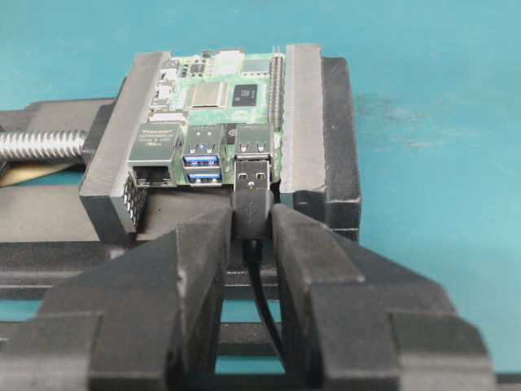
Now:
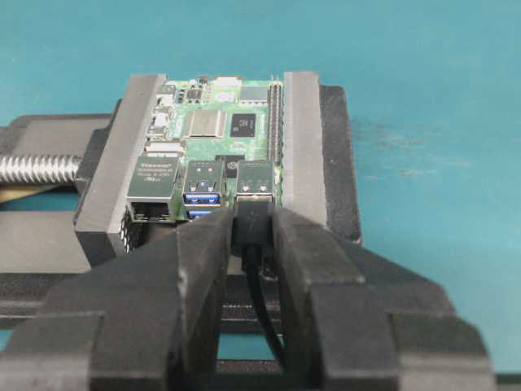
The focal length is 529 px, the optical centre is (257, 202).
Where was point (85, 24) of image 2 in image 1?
[97, 16]
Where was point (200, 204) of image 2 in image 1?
[200, 166]
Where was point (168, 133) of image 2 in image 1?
[171, 104]
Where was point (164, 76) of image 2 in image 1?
[168, 53]
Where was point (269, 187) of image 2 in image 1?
[266, 148]
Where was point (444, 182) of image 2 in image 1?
[451, 153]
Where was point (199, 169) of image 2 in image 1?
[198, 133]
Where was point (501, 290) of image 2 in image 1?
[508, 254]
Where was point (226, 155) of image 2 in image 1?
[228, 123]
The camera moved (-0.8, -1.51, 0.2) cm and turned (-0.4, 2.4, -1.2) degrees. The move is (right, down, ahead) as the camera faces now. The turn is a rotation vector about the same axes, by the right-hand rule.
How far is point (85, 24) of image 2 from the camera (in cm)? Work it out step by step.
Match in image 1: (97, 16)
Lens distortion: small
Without the rotation = (97, 16) rotated by (0.4, -2.4, 1.2) degrees = (76, 6)
Disparity in y = 6 - 24 = -18 px
Pixels from centre = 6 - 202 = -196 px
Depth = (focal length * move down - pixels from centre * move ahead) / disparity = (529 * (-1.51) - (-196) * 0.2) / (-18) = (-798.79 - (-39.2)) / (-18) = -759.59 / (-18) = 42.2 cm
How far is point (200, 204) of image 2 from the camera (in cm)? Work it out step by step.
Match in image 1: (200, 166)
Lens distortion: small
Without the rotation = (200, 166) rotated by (0.4, -2.4, 1.2) degrees = (178, 161)
Disparity in y = 161 - 204 = -43 px
Pixels from centre = 161 - 202 = -41 px
Depth = (focal length * move down - pixels from centre * move ahead) / disparity = (529 * (-1.51) - (-41) * 0.2) / (-43) = (-798.79 - (-8.2)) / (-43) = -790.59 / (-43) = 18.4 cm
